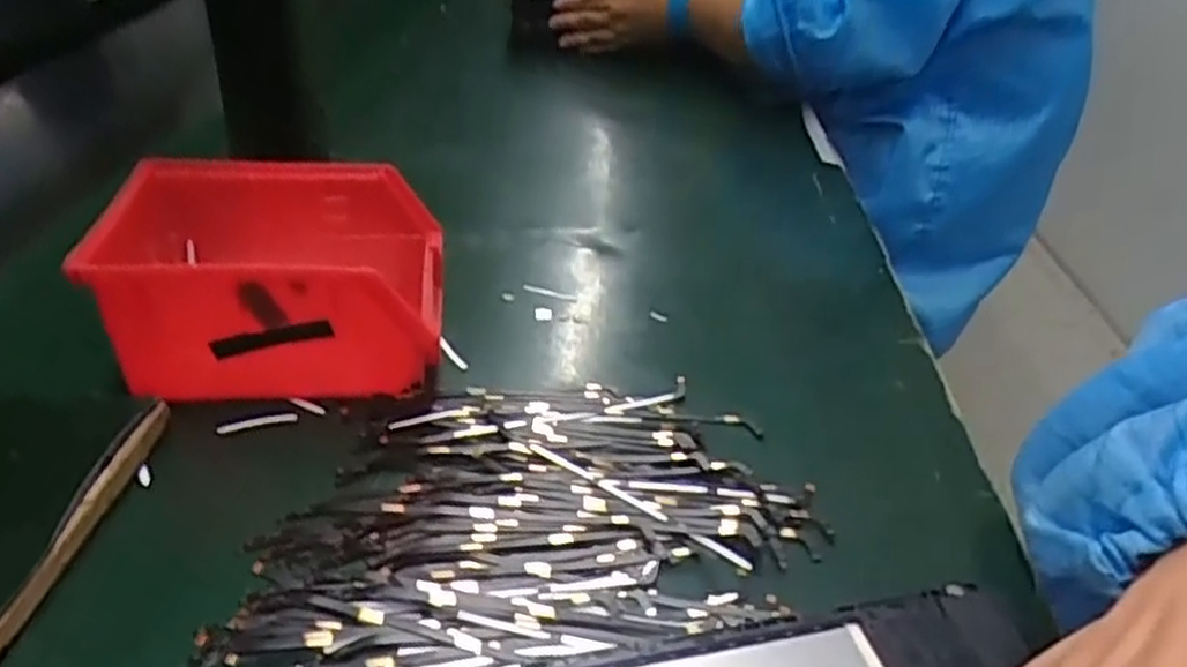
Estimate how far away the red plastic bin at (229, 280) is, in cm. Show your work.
Edge pixels: (61, 270), (442, 270)
True size ~ 17.3 cm
Apparent size = 442 - 61 = 381 px
Focal length ~ 860 px
Depth = focal length * true size / apparent size = 860 * 17.3 / 381 = 39.0 cm
